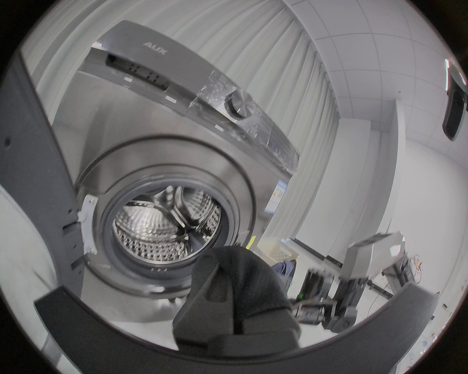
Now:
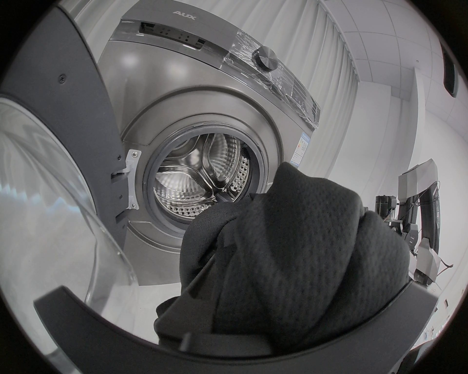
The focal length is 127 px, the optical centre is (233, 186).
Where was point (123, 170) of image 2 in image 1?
[78, 219]
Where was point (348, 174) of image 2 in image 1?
[328, 209]
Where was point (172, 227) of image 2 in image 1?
[130, 272]
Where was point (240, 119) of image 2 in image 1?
[208, 171]
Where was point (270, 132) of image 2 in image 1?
[242, 182]
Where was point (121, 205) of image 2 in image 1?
[76, 254]
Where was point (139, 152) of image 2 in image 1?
[95, 199]
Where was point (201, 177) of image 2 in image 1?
[173, 216]
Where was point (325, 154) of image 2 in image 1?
[305, 191]
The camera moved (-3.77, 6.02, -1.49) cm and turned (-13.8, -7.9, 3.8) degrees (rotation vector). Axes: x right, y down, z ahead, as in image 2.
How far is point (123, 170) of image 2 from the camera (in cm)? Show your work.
In image 1: (78, 219)
Lens distortion: too large to triangulate
Depth by eye ≈ 17.4 cm
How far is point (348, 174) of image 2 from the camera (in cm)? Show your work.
In image 1: (328, 209)
Lens distortion: too large to triangulate
Depth by eye ≈ 173.0 cm
